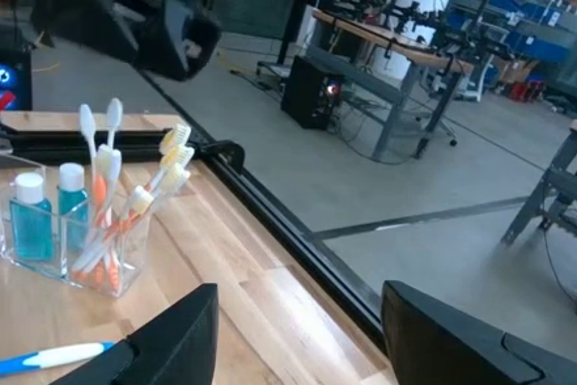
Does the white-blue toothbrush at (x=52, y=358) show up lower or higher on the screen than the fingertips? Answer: Lower
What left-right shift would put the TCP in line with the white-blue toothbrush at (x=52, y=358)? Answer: Left: 18.4 cm
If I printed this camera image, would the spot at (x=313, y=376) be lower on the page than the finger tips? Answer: Yes
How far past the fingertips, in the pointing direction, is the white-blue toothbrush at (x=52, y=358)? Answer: 18.8 cm
